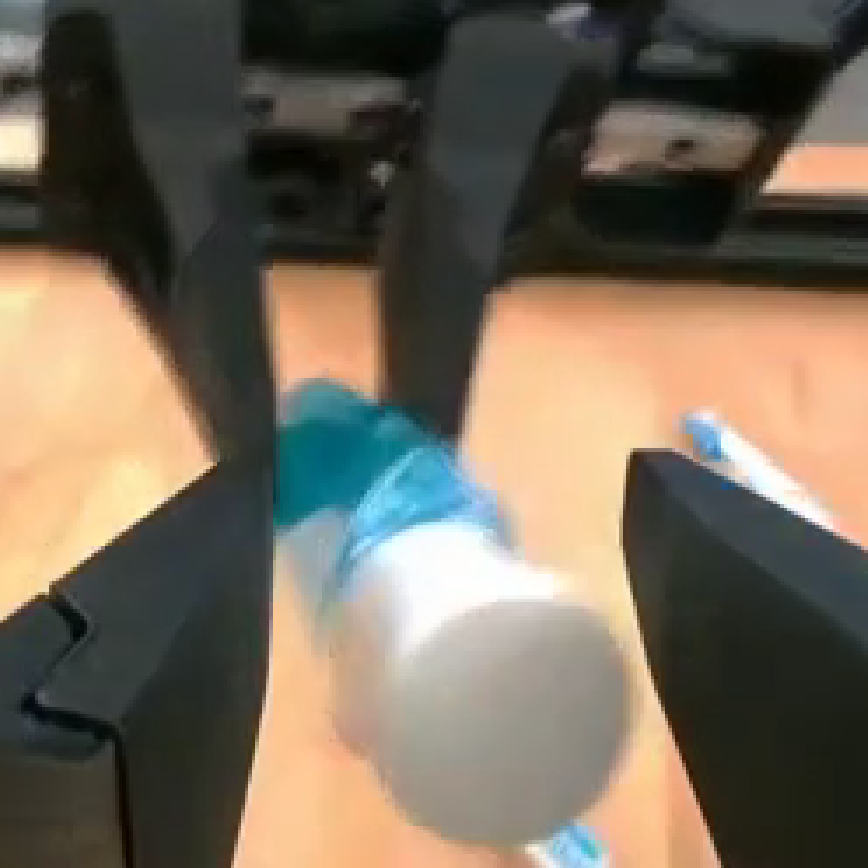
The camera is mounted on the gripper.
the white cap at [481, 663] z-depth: 9.0 cm
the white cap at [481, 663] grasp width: 2.8 cm
